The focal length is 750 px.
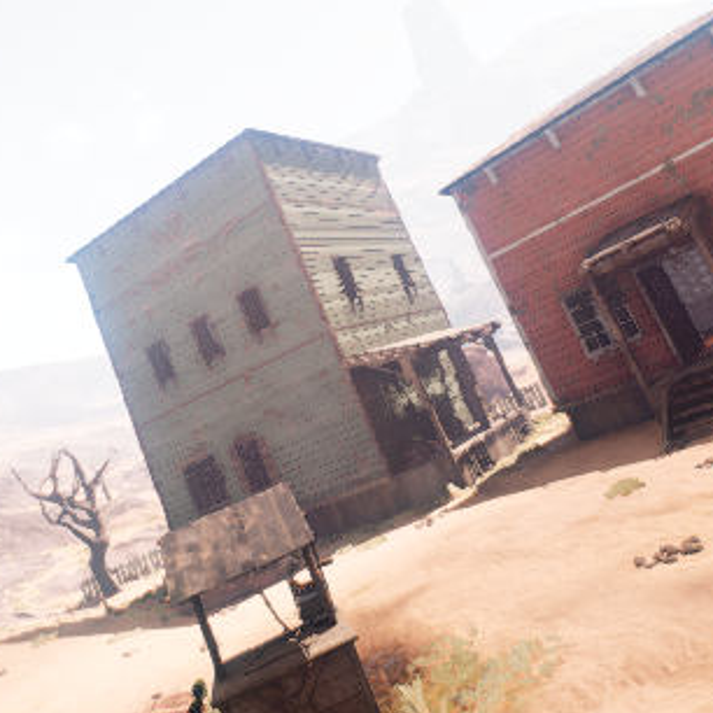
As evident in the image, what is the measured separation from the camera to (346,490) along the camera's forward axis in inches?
808

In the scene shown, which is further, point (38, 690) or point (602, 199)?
point (602, 199)

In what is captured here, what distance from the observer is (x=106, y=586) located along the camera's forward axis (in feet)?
100

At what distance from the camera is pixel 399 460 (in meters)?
20.4

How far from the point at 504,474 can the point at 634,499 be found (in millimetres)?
7112

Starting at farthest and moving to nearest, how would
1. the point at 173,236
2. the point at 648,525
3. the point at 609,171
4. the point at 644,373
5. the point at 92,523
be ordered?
the point at 92,523
the point at 173,236
the point at 609,171
the point at 644,373
the point at 648,525

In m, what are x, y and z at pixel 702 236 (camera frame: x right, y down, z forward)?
(6.52, -2.39, 14.53)

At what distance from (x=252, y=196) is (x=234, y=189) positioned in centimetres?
71

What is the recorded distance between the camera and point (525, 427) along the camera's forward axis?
23538 millimetres

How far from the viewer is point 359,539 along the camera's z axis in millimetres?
18723

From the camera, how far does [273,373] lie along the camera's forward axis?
21.1 m

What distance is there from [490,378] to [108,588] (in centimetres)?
2778

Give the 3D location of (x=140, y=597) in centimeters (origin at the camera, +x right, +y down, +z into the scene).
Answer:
(-692, 744, 2444)

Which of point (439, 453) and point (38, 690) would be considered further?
point (439, 453)

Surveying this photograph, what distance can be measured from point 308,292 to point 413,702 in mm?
14193

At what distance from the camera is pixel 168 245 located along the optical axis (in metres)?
22.3

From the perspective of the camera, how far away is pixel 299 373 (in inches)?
816

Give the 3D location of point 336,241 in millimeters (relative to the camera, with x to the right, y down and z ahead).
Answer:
(-656, -3615, 22387)

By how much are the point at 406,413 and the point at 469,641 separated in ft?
42.9

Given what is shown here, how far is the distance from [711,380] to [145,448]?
16302 mm

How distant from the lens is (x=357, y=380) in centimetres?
2024

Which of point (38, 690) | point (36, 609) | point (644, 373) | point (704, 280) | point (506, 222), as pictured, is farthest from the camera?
point (36, 609)

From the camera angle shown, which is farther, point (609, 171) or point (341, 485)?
point (341, 485)
